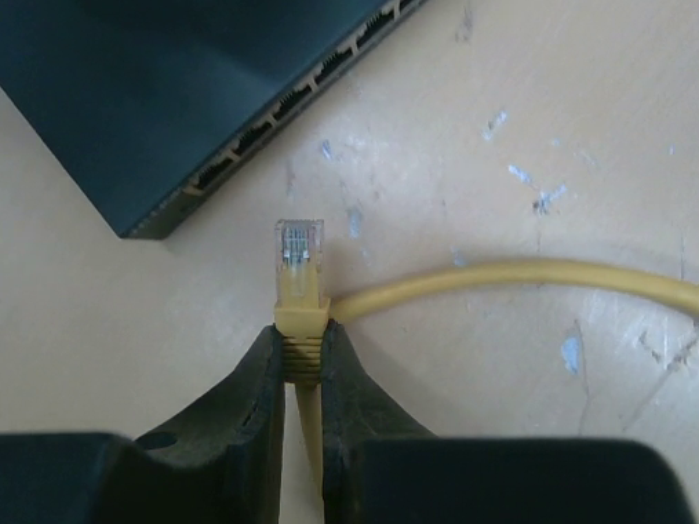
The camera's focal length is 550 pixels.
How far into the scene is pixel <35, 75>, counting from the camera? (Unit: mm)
Roughly 138 mm.
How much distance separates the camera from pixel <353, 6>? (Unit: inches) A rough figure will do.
Roughly 5 in.
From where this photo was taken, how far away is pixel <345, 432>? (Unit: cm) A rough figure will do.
Roughly 8 cm.
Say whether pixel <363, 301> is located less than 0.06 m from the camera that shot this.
No.
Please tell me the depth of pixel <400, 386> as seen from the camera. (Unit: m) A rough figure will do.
Roughly 0.16 m.
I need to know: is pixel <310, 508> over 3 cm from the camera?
Yes.
